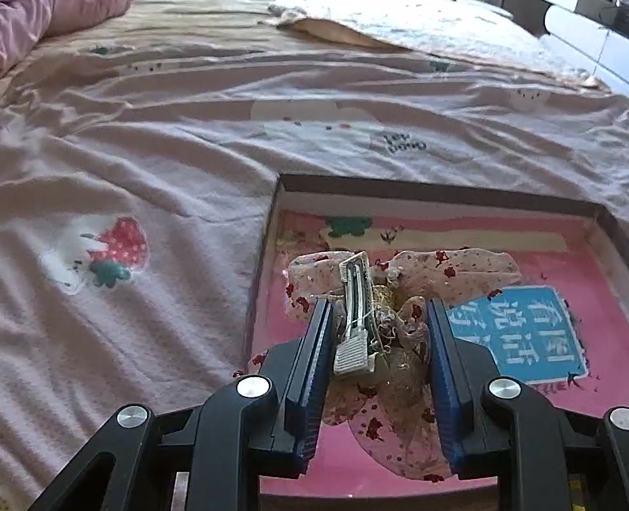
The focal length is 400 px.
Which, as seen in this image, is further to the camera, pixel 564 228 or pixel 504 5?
pixel 504 5

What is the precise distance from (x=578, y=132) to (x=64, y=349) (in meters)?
0.67

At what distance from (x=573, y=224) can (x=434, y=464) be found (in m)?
0.31

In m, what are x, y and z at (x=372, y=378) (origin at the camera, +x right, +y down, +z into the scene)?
(0.016, 0.036, 0.112)

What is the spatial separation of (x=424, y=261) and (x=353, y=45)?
26.73 inches

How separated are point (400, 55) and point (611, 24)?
1.88 metres

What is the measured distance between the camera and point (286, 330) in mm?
244

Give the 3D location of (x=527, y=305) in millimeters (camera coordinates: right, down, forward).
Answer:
(154, 40, 264)

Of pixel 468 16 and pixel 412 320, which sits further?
pixel 468 16

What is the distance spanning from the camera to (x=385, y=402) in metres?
0.11

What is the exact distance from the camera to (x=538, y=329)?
0.814 feet

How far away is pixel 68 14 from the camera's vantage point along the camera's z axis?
697mm

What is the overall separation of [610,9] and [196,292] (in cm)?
238.5

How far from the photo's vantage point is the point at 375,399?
0.11m

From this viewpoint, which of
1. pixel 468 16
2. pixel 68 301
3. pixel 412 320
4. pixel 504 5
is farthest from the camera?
pixel 504 5

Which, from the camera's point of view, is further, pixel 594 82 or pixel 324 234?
pixel 594 82

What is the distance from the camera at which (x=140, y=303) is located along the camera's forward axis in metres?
0.24

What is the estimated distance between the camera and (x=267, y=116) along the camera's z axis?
0.44m

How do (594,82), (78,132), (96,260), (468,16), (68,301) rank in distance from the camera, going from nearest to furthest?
(68,301) < (96,260) < (78,132) < (594,82) < (468,16)

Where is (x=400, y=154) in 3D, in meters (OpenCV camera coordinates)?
(0.089, -0.105, 0.403)

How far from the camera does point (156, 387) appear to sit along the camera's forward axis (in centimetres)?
20.4

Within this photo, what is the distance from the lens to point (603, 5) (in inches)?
55.11

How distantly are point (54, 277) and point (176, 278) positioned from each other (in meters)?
0.10
